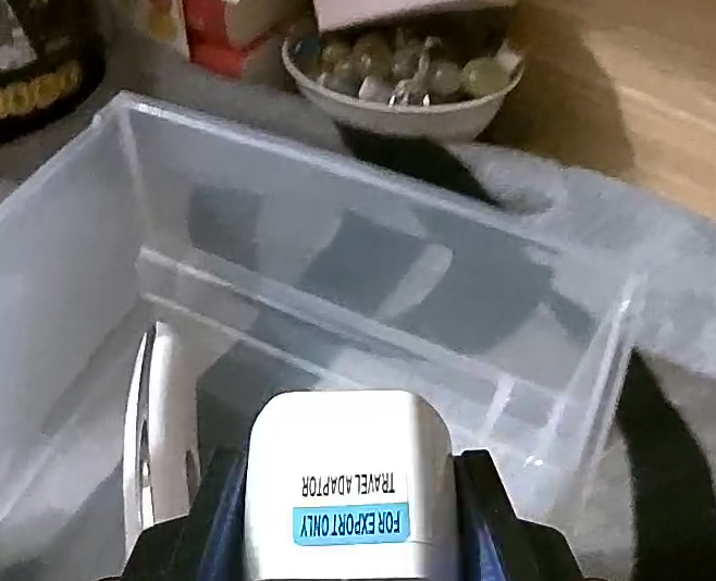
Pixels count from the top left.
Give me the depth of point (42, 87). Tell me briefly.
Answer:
Somewhere near 25.0 centimetres.
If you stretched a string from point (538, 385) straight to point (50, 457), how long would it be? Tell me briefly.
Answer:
About 15.2 centimetres.
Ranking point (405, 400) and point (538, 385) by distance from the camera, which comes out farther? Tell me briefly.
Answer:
Point (538, 385), by depth.
